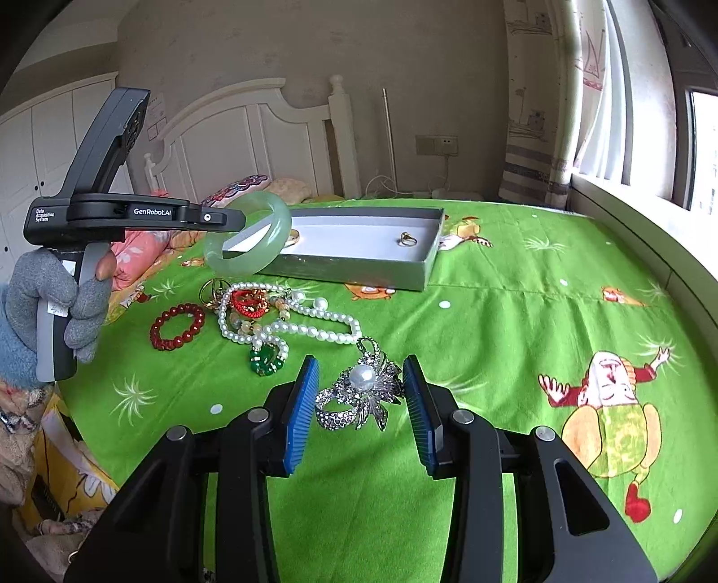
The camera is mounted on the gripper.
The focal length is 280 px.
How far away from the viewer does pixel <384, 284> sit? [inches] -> It's 10.7 inches away.
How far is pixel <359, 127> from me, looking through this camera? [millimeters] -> That's 1035 millimeters.
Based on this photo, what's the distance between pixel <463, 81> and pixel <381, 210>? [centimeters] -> Around 90.6 centimeters.
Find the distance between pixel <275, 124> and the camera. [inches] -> Around 42.4 inches.
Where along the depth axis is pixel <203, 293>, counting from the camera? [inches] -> It's 12.5 inches away.
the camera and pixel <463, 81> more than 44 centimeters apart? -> yes
